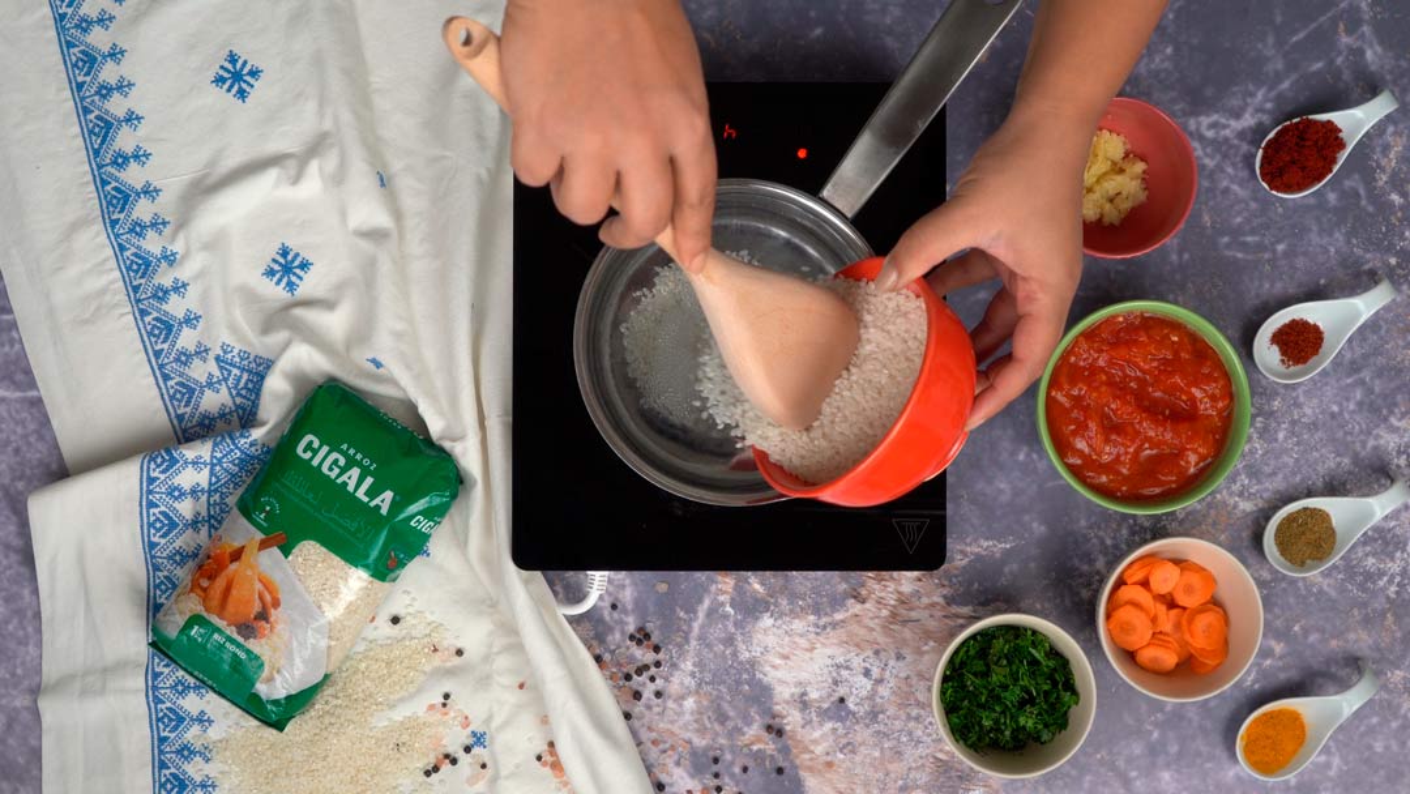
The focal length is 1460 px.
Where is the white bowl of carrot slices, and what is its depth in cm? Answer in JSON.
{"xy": [1180, 619], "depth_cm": 94.3}
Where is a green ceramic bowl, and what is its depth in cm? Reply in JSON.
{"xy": [1230, 442], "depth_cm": 92.7}
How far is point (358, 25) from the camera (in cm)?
97.3
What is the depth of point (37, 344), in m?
0.987
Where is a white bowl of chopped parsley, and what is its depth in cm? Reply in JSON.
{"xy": [1015, 695], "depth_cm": 94.1}
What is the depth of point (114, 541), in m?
0.975
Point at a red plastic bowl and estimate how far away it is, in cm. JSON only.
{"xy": [915, 421], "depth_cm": 74.7}
